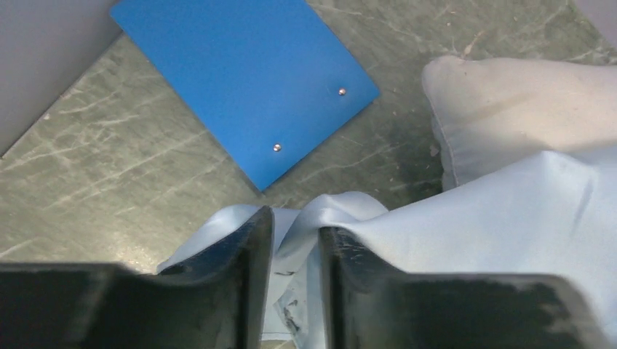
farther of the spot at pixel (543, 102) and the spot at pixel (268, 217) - The spot at pixel (543, 102)
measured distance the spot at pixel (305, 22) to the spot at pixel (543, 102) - 22.4 cm
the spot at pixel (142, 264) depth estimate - 30.7 cm
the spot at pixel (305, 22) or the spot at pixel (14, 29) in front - The spot at pixel (14, 29)
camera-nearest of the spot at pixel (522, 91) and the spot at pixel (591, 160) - The spot at pixel (591, 160)
